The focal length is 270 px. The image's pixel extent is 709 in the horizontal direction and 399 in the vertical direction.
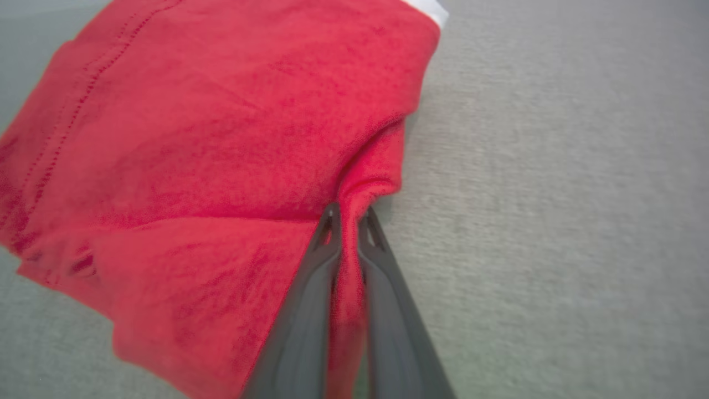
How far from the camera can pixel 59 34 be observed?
244 millimetres

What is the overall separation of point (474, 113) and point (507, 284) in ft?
0.29

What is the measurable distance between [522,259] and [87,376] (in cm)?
17.1

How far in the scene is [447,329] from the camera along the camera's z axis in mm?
94

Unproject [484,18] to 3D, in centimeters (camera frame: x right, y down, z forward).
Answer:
(10.0, -13.5, 20.0)

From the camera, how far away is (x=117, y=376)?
0.309ft

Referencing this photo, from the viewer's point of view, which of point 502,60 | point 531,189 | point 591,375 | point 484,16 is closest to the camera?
point 591,375

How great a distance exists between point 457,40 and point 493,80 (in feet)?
0.16

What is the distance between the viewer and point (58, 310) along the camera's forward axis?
0.351 feet

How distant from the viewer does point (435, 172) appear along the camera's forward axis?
12.5cm

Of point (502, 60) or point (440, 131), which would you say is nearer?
point (440, 131)

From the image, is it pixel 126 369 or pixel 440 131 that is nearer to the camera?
pixel 126 369

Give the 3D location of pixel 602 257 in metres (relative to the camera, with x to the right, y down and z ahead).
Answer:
(0.097, 0.024, 0.101)

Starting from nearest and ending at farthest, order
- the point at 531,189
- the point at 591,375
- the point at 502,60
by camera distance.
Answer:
1. the point at 591,375
2. the point at 531,189
3. the point at 502,60

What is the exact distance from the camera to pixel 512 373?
0.09m

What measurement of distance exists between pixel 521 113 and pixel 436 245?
0.293 feet

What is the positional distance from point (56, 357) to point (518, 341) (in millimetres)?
174

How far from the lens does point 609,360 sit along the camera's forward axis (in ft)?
0.28

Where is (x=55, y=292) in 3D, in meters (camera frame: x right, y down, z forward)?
(-0.129, 0.042, 0.111)

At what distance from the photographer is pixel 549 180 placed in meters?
0.12

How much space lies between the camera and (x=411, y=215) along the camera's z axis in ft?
0.38

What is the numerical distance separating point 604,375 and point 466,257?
0.184ft

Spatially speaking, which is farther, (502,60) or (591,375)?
(502,60)
